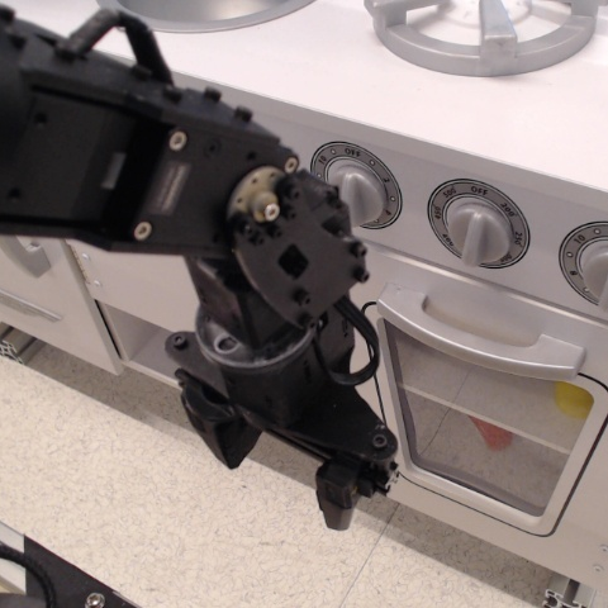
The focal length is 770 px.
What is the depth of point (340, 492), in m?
0.283
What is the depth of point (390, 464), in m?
0.287
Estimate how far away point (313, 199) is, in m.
0.239
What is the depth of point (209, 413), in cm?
30.4
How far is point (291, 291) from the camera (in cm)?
22.2
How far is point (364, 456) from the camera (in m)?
0.269
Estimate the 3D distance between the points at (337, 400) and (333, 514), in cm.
5.3
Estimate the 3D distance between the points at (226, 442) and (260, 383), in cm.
7.7
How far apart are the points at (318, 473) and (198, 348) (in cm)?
6.8
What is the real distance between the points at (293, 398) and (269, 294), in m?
0.066
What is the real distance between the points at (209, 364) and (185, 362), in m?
0.010
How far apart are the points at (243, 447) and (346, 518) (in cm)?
6.4
